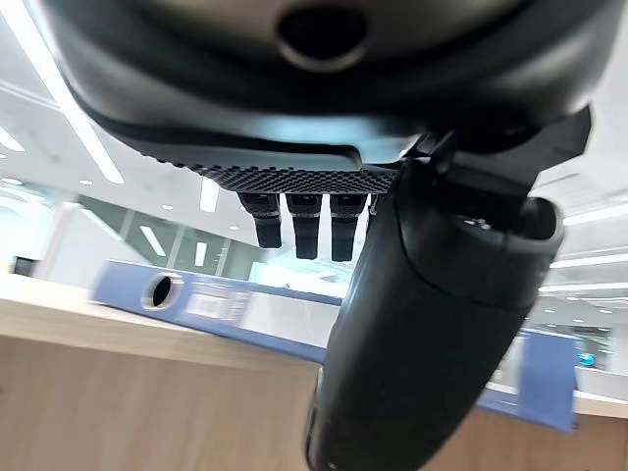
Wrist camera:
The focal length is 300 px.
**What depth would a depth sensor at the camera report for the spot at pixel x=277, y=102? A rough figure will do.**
2 inches

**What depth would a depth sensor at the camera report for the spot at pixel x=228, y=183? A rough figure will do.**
4 inches

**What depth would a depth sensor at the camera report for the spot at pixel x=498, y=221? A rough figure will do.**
2 inches

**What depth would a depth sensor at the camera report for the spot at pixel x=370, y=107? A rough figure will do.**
2 inches

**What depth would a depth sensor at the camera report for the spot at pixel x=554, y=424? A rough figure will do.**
5 inches

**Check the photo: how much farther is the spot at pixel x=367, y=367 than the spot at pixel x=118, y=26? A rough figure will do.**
1 inch

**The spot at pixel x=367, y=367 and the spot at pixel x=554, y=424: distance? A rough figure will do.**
4 inches

